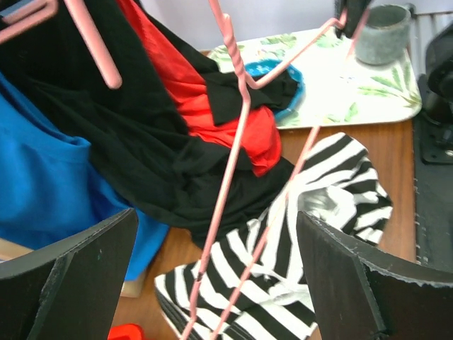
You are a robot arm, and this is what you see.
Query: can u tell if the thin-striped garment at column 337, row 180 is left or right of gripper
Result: Right
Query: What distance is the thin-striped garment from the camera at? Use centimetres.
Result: 38.9cm
